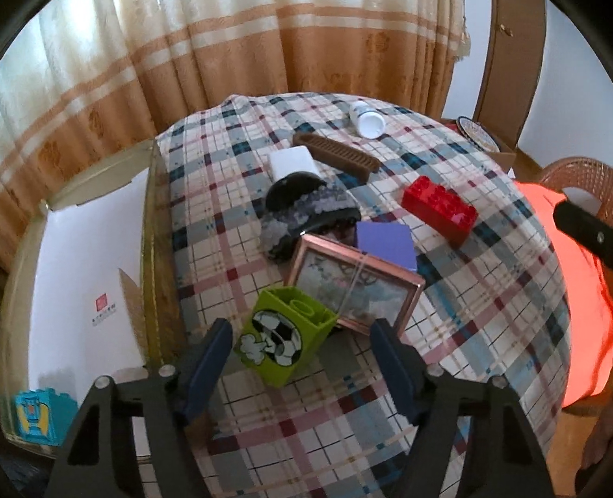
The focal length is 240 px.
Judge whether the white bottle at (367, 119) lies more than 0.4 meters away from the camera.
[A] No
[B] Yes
A
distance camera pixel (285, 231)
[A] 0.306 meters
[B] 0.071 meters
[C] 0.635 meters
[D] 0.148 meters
D
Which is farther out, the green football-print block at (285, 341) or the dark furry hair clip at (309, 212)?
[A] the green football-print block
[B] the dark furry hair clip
B
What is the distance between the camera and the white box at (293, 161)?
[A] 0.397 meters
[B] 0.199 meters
B
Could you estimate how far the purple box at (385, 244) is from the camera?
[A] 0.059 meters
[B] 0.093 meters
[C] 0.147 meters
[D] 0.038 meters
C
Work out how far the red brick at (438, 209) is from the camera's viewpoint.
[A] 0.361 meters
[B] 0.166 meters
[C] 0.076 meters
B
